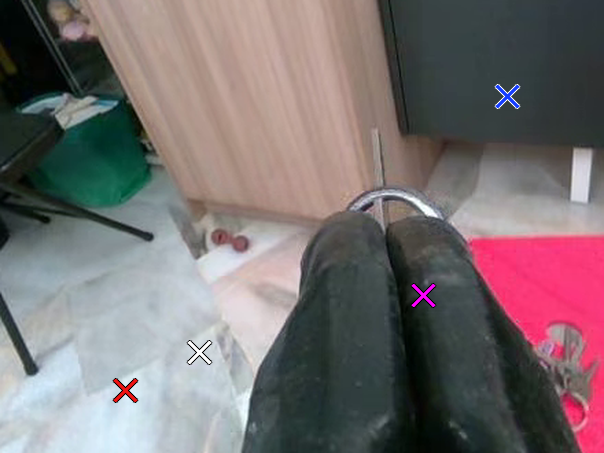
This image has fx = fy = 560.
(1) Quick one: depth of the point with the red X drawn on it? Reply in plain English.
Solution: The estimated depth of the point with the red X drawn on it from the camera is 115.2cm.
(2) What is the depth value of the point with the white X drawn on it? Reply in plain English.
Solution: The point with the white X drawn on it sits 117.0cm from the camera.
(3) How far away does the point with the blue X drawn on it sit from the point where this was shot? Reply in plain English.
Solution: The point with the blue X drawn on it lies at roughly 100.4cm from the camera.
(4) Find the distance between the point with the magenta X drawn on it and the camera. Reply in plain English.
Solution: The depth of the point with the magenta X drawn on it is 6.6cm.
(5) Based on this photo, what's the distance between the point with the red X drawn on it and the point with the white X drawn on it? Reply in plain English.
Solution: The vector from the point with the red X drawn on it to the point with the white X drawn on it has a length of 16.2cm.
